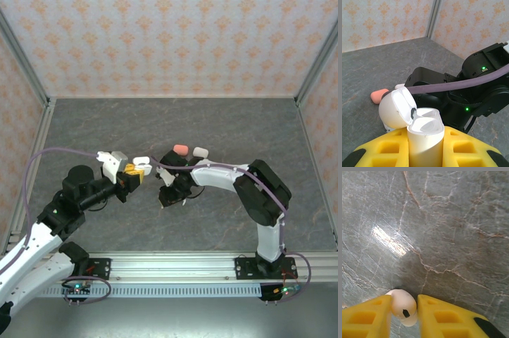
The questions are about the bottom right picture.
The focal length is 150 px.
**Question:** How wide does the white earbud at column 402, row 302 measure? (Unit: centimetres)
**Answer:** Approximately 1.5 cm.

**Question:** The white earbud at column 402, row 302: how long? (Unit: centimetres)
**Answer:** Approximately 2.5 cm.

**Question:** Let me know the depth of the white earbud at column 402, row 302. (Unit: centimetres)
**Answer:** Approximately 8.5 cm.

